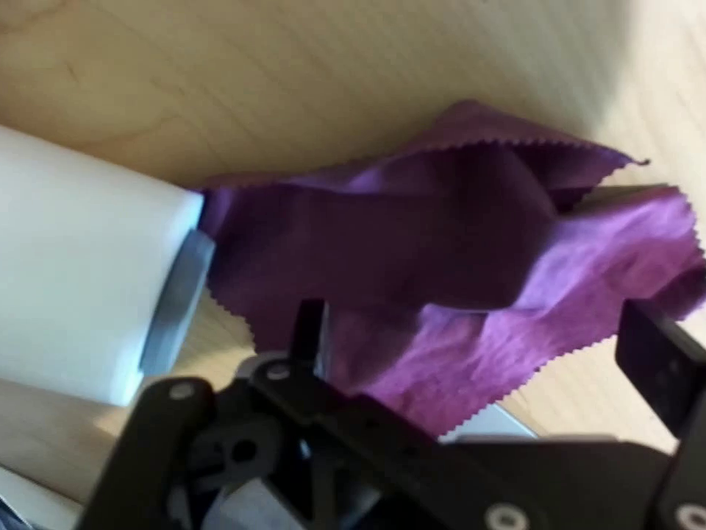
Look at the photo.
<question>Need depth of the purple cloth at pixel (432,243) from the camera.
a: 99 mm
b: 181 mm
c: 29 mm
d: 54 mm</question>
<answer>b</answer>
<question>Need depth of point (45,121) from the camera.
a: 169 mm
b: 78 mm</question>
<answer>a</answer>
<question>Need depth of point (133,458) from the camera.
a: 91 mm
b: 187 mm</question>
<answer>a</answer>
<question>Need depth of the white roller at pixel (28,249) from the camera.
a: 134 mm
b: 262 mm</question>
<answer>a</answer>
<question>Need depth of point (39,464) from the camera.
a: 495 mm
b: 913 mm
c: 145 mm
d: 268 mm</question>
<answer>d</answer>
